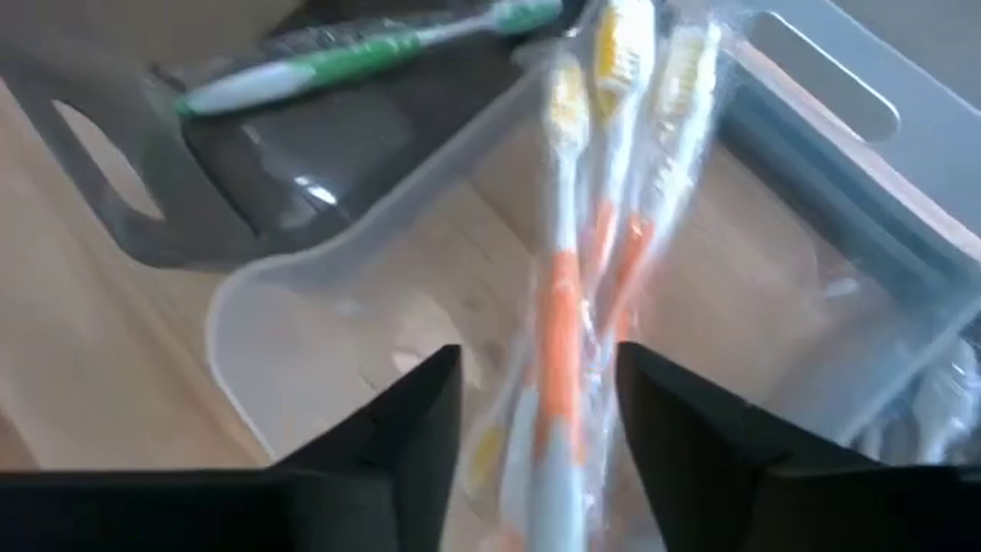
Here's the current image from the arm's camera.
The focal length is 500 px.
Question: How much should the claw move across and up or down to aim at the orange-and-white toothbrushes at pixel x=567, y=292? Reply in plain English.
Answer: Getting the TCP in line with the orange-and-white toothbrushes at pixel x=567, y=292 takes 8mm to the right and 4mm up.

